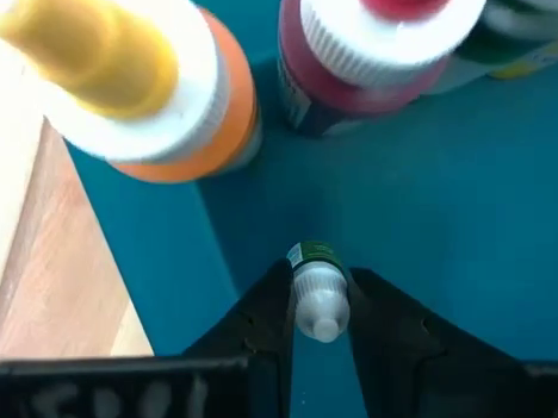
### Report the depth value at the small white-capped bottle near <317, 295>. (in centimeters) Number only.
9.3

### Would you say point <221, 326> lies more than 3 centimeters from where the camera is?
Yes

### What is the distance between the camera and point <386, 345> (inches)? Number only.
2.8

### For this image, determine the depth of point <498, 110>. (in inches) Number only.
5.9

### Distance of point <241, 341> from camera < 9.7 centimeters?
Yes

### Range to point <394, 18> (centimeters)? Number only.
5.3

